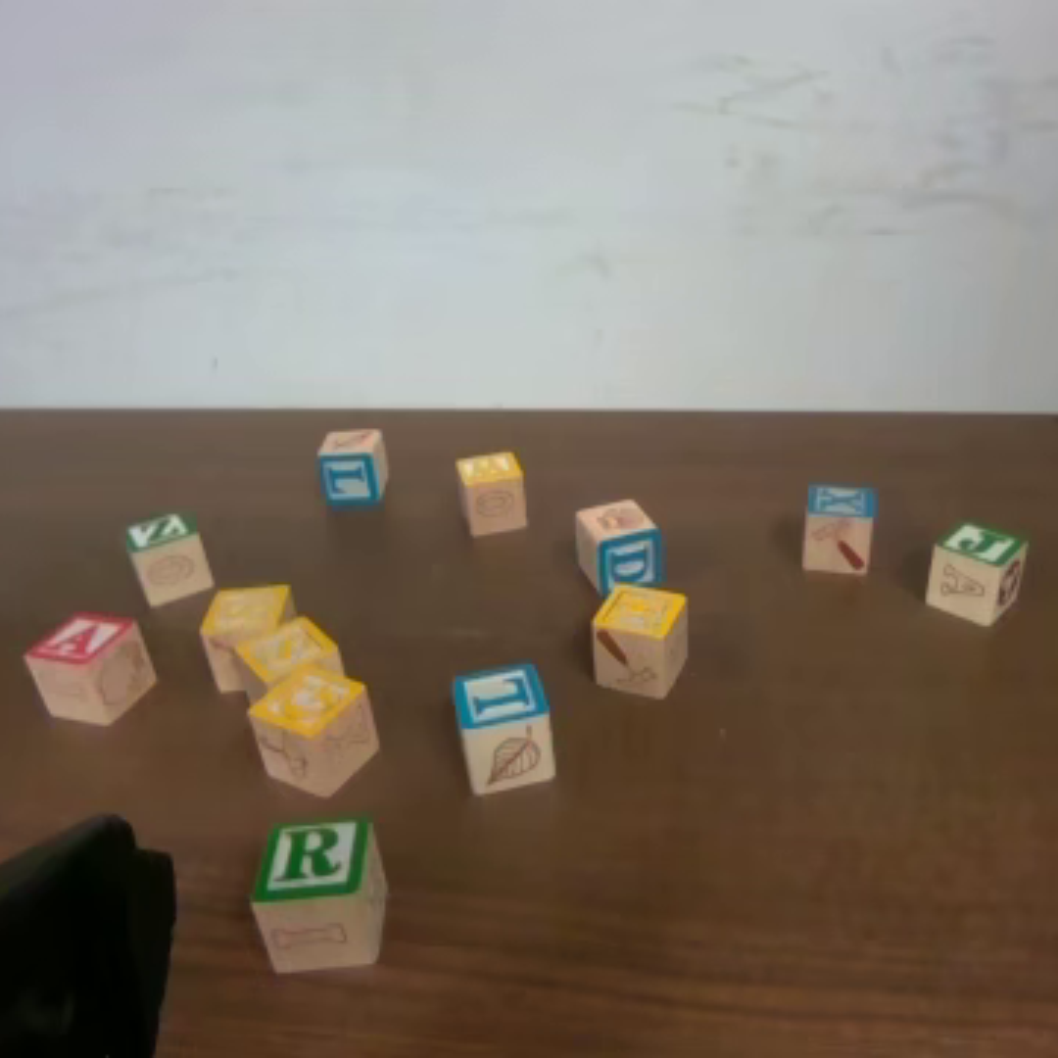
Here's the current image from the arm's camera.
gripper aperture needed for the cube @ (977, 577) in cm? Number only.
3.9

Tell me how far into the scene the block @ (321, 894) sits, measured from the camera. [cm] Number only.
26.7

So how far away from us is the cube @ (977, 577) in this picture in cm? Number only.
41.4

